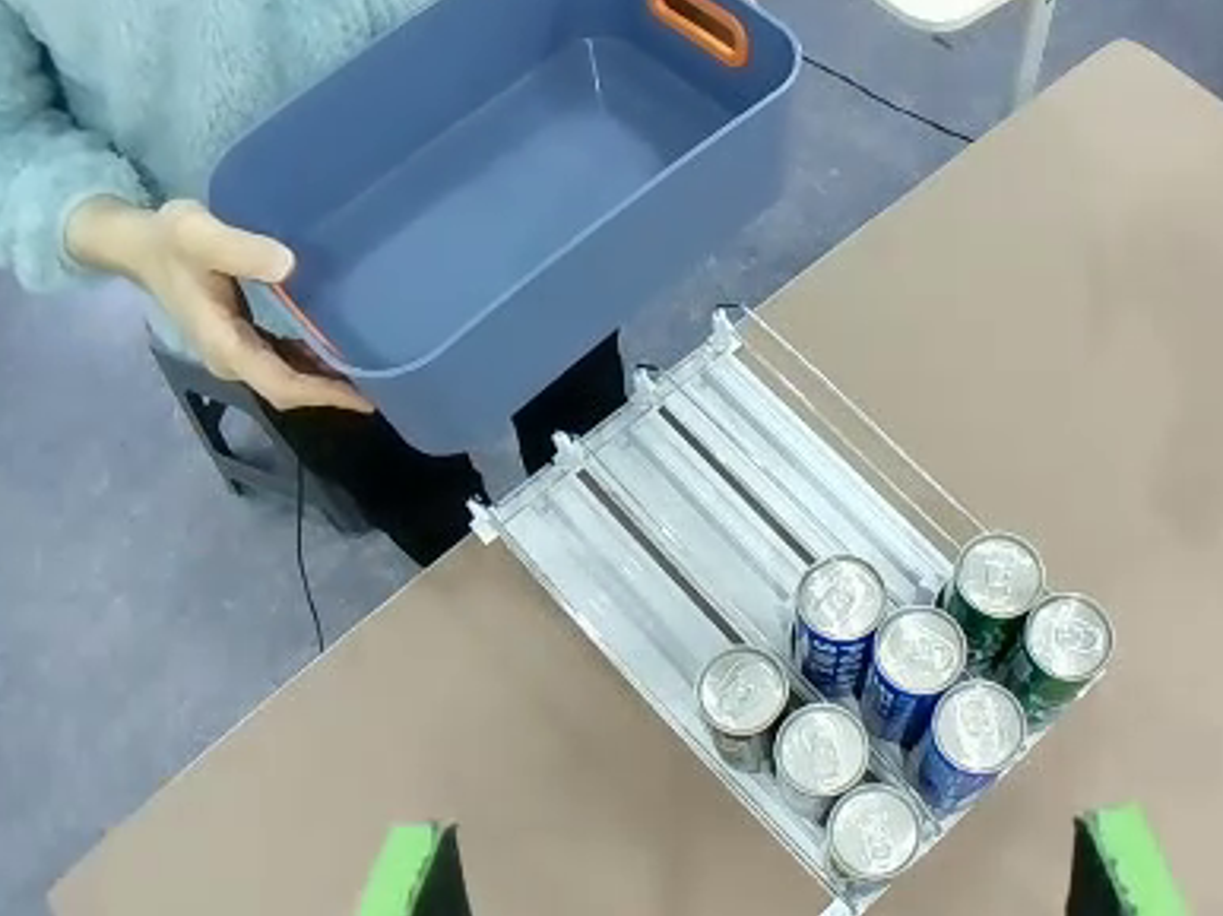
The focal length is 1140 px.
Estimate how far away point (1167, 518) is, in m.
0.803
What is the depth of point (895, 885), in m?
0.697
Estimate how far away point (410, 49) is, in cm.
59.6
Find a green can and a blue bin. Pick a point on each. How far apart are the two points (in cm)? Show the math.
Green can: pixel (996, 584), depth ~ 63.3 cm
Blue bin: pixel (565, 131), depth ~ 67.3 cm
Offset in the image plane ~ 37.3 cm
Depth offset = 67.3 - 63.3 = 4.0 cm
Total distance = sqrt(offset in the image plane**2 + depth offset**2) = sqrt(37.3**2 + 4.0**2) = 37.5 cm
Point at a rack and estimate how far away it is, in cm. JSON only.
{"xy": [673, 527], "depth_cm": 79.5}
